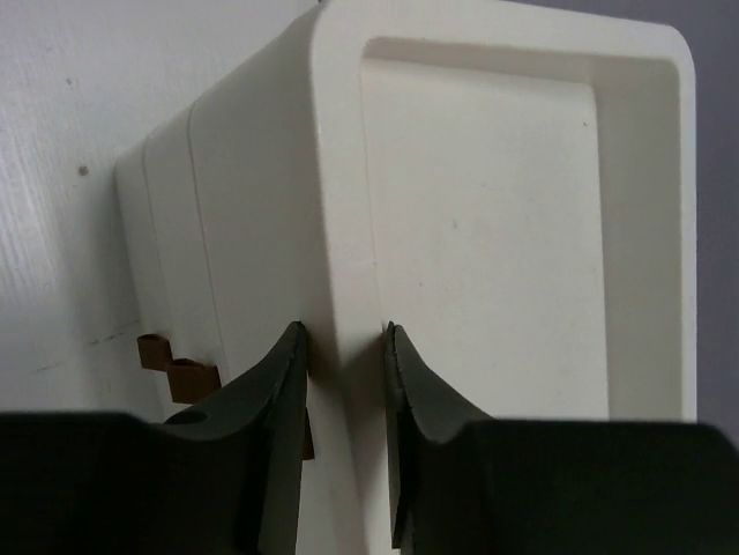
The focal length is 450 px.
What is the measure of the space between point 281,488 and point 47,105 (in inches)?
11.80

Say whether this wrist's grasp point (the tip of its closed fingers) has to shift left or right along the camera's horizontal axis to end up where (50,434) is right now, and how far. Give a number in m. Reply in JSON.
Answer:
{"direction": "left", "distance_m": 0.017}

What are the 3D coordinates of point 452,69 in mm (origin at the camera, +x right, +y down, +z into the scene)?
(33, -85, 179)

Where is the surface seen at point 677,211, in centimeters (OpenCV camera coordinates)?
(15.7, -3.7, 22.9)

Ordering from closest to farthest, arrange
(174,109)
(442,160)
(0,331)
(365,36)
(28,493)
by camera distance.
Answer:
1. (28,493)
2. (365,36)
3. (442,160)
4. (0,331)
5. (174,109)

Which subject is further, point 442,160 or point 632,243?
point 632,243

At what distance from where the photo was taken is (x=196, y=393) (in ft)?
0.726

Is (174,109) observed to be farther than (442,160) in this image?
Yes

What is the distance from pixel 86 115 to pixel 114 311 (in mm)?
129

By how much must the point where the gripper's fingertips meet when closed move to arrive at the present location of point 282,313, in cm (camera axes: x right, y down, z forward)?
(-2.3, -0.7, 0.3)

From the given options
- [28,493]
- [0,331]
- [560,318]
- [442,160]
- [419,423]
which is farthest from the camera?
[0,331]

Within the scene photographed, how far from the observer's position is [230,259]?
0.178 metres

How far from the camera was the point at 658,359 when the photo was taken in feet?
0.821

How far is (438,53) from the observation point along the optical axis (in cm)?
15.8

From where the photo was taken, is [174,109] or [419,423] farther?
[174,109]

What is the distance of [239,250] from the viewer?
0.169 meters

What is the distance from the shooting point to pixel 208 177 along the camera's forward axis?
0.181 m

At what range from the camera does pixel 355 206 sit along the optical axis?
12.7 centimetres

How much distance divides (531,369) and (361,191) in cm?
14.6

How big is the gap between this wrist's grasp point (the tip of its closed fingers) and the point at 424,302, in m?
0.048

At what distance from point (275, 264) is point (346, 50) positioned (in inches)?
2.67

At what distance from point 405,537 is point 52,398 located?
29.5cm

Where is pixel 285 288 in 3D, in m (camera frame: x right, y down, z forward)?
(-0.027, 0.001, 0.147)

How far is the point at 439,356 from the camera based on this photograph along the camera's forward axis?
0.193 metres

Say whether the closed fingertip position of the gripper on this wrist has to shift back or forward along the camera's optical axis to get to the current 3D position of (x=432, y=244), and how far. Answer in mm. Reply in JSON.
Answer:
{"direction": "forward", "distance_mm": 37}

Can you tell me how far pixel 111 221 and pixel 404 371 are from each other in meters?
0.277

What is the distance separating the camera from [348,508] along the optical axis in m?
0.141
